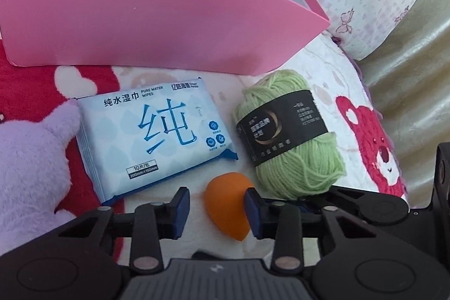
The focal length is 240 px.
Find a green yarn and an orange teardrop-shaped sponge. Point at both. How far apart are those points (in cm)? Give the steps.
Green yarn: pixel (307, 170), depth ≈ 17.5 cm
Orange teardrop-shaped sponge: pixel (224, 191), depth ≈ 16.2 cm
Offset in the image plane ≈ 6.5 cm
Depth offset = 17.5 - 16.2 = 1.3 cm
Distance = √(offset in the image plane² + depth offset²) = √(6.5² + 1.3²) = 6.6 cm
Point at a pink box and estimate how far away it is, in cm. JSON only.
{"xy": [224, 5], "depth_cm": 15.9}
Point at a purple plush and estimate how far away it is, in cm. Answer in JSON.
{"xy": [15, 171], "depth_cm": 9.4}
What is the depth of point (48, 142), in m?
0.12
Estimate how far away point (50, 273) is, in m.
0.05
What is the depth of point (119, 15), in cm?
14.0
